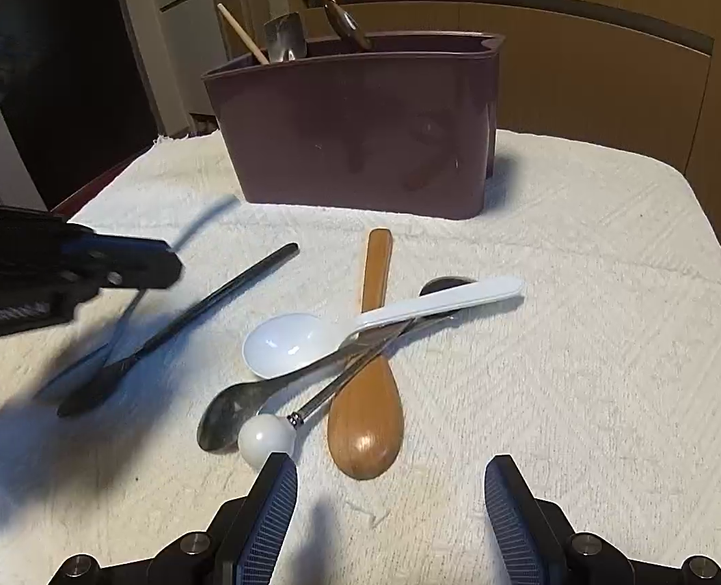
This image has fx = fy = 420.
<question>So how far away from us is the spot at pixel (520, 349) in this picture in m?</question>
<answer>0.177 metres</answer>
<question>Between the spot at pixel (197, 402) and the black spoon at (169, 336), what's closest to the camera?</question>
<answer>The spot at pixel (197, 402)</answer>
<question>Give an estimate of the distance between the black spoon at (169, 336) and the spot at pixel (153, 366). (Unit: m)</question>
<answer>0.021 metres</answer>
